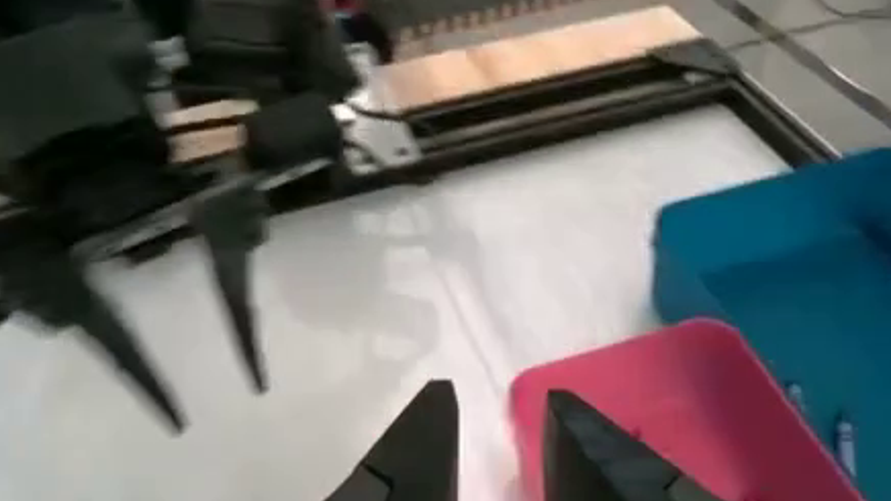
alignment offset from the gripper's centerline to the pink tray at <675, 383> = right by 134 mm; down by 130 mm
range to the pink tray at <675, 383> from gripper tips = 324 mm
